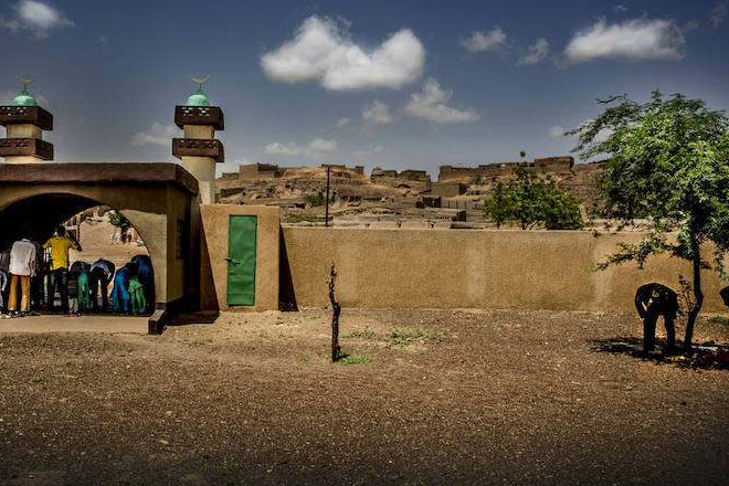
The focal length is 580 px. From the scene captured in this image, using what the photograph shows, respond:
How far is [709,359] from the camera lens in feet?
28.5

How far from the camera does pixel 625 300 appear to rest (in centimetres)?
1365

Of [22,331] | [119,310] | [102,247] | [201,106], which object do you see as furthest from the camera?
[102,247]

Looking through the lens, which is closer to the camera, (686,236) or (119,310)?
(686,236)

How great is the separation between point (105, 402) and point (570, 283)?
10684mm

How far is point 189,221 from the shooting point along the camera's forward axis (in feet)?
40.0

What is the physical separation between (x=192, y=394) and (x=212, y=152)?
439 inches

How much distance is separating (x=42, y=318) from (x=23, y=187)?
245 cm

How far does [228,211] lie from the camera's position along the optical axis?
12.3 meters

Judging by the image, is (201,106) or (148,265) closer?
(148,265)

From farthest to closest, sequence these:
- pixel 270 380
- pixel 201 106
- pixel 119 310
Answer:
pixel 201 106 → pixel 119 310 → pixel 270 380

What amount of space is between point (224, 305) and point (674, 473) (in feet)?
30.2

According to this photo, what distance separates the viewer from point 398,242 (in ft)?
43.7

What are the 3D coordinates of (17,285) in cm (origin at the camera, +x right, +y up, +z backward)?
(-678, -83, -1078)

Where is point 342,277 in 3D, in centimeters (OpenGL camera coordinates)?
(-51, -81, -1328)

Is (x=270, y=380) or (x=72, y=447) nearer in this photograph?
(x=72, y=447)

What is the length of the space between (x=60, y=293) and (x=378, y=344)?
6.63 metres

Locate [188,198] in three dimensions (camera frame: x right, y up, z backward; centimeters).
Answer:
(-381, 96, -1228)

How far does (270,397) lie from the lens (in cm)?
635

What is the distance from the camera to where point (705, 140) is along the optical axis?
344 inches

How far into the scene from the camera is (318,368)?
7.78 m

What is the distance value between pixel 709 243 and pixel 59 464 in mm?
13815

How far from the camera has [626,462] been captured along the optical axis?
4.99 m
